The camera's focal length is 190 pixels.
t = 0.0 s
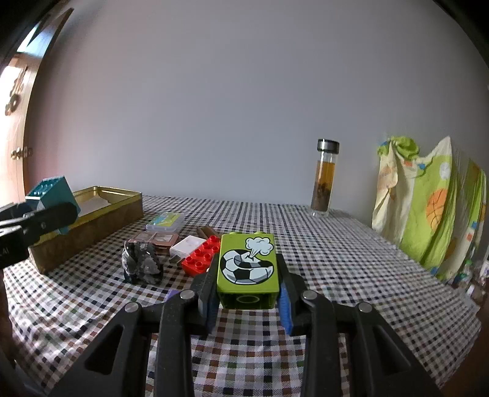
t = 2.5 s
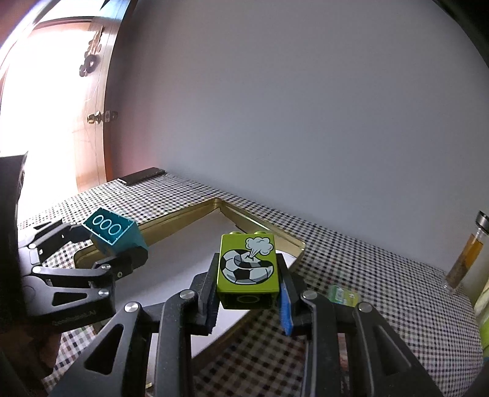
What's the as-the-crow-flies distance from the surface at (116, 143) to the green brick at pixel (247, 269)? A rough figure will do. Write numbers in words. Ninety centimetres
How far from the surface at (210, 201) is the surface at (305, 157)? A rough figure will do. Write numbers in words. Twenty-two centimetres
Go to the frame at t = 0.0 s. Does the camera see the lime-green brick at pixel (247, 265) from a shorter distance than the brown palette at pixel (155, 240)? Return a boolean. True
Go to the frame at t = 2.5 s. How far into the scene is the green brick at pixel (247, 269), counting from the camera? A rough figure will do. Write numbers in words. Ten centimetres
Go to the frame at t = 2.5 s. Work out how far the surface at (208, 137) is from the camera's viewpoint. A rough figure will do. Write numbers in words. Forty-six centimetres
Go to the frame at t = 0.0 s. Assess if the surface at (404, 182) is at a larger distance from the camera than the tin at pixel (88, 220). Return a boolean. True
